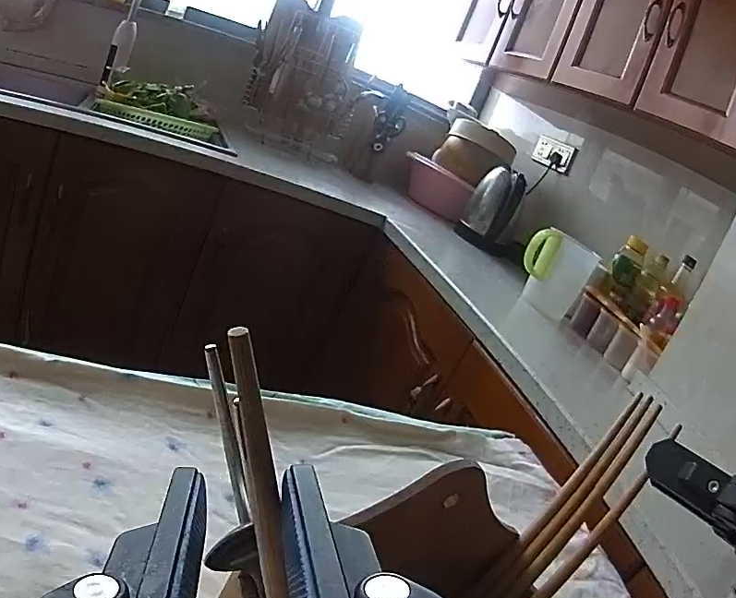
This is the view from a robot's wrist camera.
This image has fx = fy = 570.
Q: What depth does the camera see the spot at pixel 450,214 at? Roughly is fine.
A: 1.6 metres.
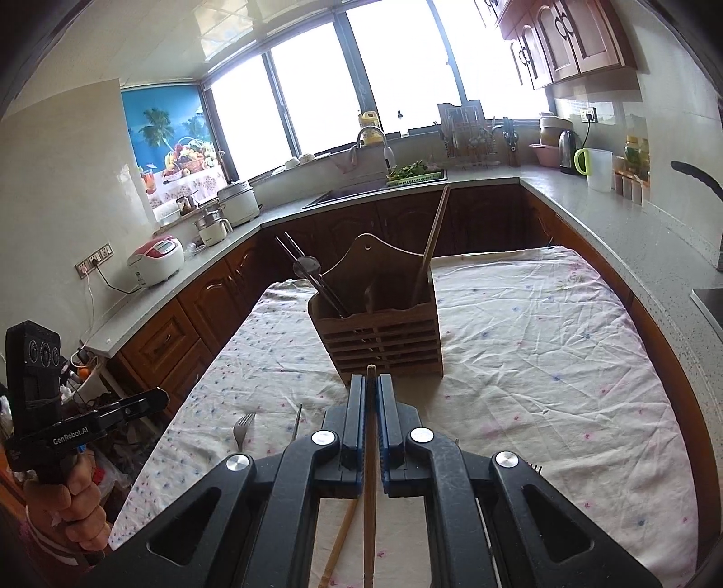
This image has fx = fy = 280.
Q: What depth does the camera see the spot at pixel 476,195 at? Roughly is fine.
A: 1.1 metres.
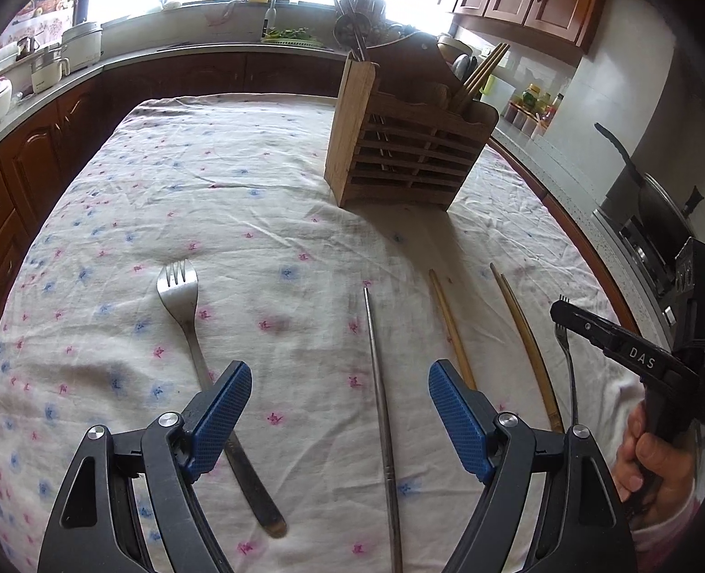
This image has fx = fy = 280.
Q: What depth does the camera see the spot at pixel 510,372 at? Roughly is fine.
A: 0.2 metres.
